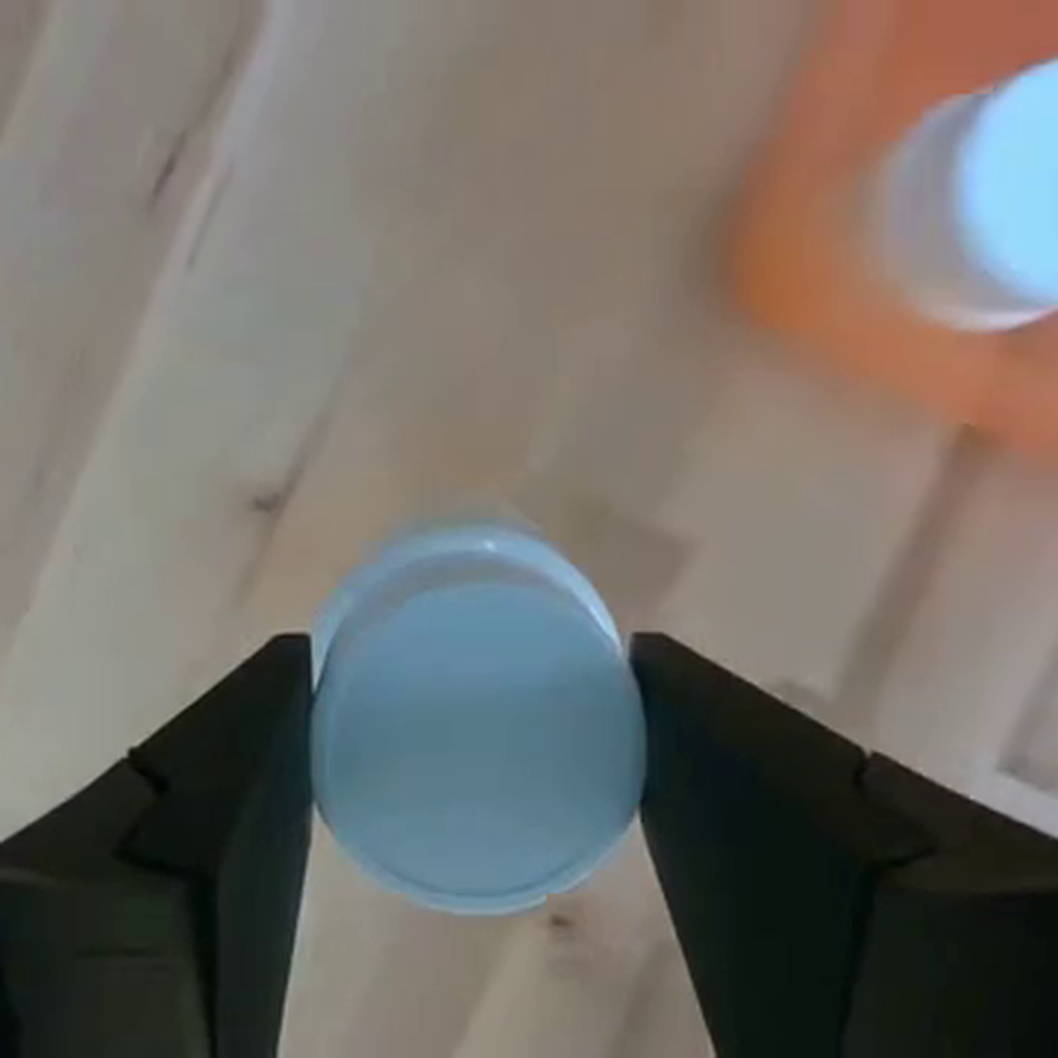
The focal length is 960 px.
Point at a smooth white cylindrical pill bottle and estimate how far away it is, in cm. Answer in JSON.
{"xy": [471, 745], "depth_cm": 9.6}
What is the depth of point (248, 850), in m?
0.07
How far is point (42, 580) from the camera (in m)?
0.22
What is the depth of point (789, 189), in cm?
21.0
